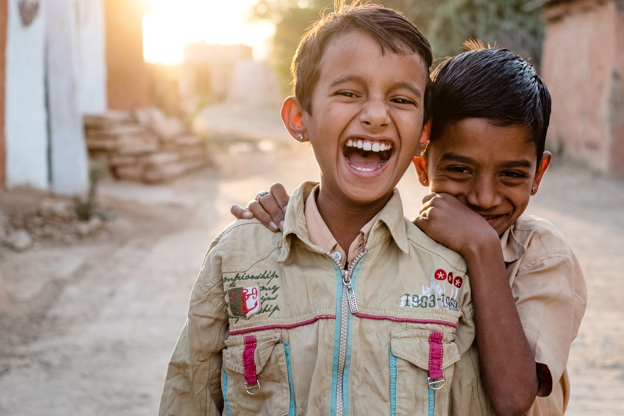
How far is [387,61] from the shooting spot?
1.47 meters

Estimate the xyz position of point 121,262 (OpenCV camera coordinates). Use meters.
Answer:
(-1.65, 0.47, 5.82)

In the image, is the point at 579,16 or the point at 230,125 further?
the point at 230,125

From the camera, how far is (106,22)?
34.8ft

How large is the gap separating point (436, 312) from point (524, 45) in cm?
1502

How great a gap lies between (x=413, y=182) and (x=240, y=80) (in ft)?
80.0

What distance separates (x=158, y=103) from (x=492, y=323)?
11841mm

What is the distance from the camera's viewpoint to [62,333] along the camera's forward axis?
4154mm

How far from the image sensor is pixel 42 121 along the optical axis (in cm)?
772

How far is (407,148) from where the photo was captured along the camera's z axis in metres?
1.51

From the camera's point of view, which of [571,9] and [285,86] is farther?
[285,86]

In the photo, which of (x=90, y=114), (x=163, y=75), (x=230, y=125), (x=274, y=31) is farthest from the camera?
(x=230, y=125)

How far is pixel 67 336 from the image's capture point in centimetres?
409

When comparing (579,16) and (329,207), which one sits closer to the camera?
(329,207)

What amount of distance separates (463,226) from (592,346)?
9.50 ft

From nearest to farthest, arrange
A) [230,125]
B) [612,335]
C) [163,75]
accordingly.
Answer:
[612,335]
[163,75]
[230,125]

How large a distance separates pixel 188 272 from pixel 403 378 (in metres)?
4.31

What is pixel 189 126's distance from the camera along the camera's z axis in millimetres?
12942

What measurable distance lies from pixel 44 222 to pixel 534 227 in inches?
229

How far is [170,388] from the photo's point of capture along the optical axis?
59.7 inches

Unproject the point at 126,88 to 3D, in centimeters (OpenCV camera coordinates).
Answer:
(-312, -201, 1125)

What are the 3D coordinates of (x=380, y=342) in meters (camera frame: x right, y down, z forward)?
(0.15, 0.28, 1.39)

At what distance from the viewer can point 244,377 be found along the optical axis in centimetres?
143
